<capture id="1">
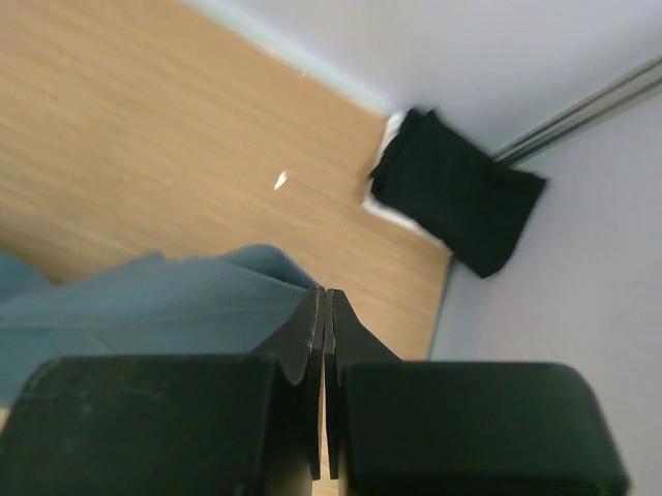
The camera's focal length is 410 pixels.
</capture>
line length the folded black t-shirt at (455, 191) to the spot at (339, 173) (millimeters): 178
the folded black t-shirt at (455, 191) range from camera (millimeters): 610
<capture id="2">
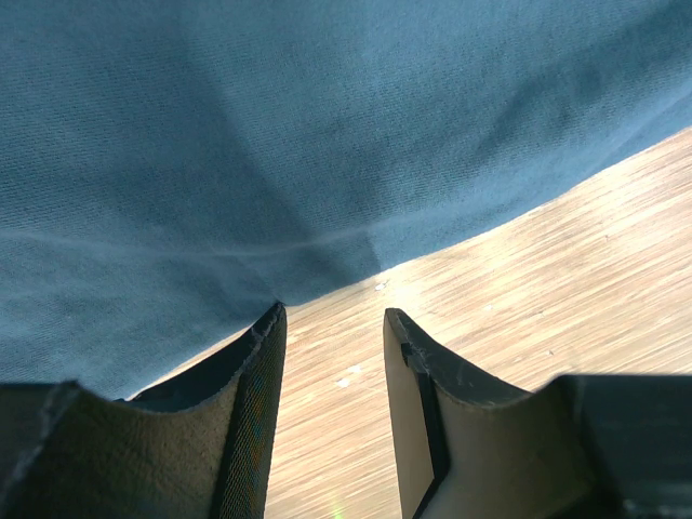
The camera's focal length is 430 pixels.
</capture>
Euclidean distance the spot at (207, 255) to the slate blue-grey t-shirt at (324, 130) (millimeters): 49
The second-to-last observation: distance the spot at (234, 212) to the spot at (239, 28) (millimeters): 298
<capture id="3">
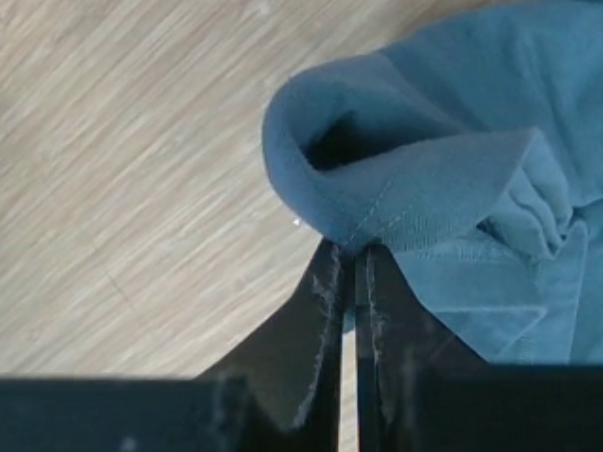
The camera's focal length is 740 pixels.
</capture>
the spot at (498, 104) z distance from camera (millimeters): 266
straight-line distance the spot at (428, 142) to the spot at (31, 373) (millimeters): 318
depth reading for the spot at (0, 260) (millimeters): 398
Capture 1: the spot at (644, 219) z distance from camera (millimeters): 436
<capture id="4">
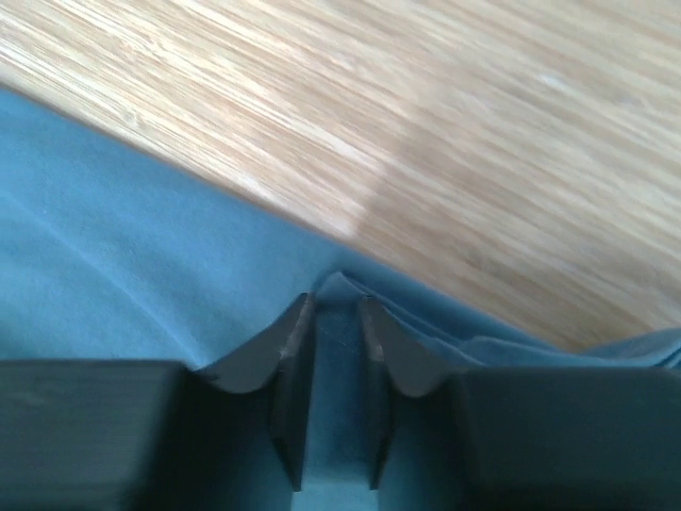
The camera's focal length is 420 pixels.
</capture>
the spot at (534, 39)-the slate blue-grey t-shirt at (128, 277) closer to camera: spot at (534, 39)
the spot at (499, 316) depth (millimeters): 146
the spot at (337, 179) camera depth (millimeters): 154
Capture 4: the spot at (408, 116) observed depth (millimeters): 147
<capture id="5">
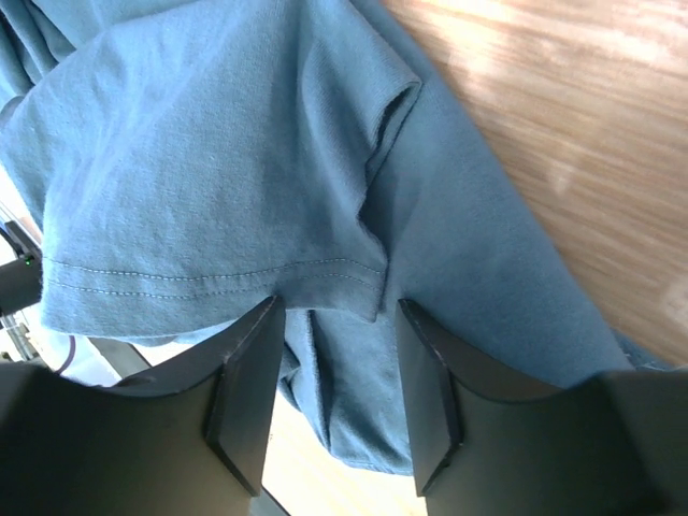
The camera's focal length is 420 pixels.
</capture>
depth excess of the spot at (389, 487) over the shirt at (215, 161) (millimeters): 84
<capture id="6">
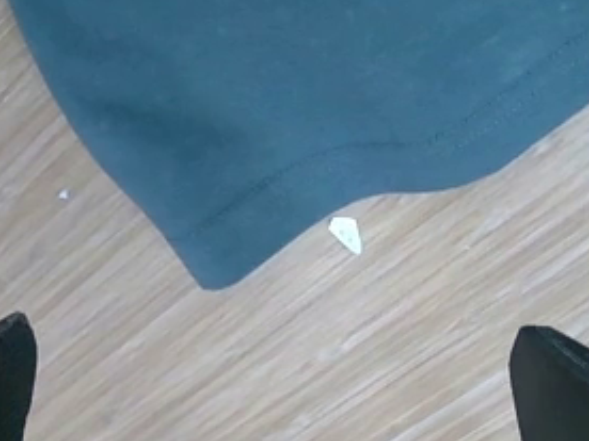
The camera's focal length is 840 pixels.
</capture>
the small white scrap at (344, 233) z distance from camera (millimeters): 292
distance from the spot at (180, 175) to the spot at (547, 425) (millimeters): 159
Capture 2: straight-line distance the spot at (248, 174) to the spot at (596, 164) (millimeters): 111
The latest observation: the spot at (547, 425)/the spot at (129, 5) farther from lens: spot at (129, 5)
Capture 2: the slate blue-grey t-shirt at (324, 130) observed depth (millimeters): 111
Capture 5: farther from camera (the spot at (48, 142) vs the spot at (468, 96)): spot at (48, 142)
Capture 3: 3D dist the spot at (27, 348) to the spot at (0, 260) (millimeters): 54
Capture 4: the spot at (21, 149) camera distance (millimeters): 174
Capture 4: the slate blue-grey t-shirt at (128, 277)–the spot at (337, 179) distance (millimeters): 93
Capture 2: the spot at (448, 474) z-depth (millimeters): 64
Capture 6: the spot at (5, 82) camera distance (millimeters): 271
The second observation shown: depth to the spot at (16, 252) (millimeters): 106
